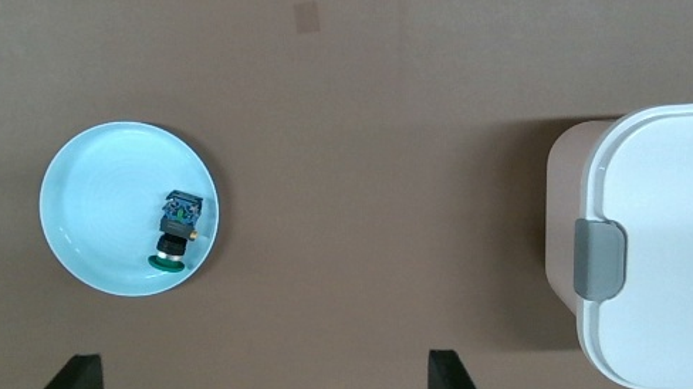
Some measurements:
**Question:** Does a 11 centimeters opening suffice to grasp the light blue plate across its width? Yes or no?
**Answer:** no

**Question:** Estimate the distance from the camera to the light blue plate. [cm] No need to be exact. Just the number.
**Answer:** 58

